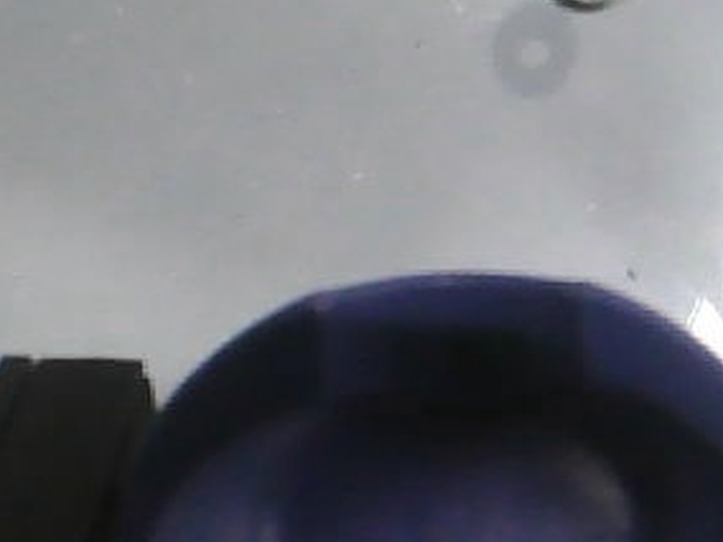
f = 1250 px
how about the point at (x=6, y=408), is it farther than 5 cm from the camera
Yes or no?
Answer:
Yes
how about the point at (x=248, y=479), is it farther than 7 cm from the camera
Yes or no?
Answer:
Yes
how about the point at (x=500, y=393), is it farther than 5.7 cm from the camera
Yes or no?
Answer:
Yes
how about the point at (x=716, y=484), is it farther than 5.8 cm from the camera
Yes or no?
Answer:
Yes
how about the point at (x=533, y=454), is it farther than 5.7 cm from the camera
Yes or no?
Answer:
Yes
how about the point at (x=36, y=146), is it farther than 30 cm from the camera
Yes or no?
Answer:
No
